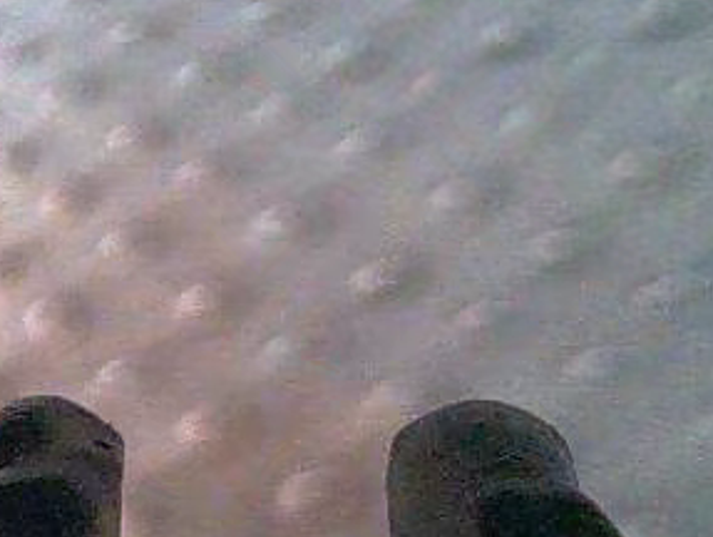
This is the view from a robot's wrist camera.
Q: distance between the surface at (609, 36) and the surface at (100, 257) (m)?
0.084
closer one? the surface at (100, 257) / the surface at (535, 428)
surface at (535, 428)
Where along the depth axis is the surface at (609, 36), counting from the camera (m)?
0.163
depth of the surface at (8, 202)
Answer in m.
0.161
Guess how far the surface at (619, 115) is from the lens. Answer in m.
0.154
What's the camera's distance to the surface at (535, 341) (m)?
0.135
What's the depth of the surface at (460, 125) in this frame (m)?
0.157
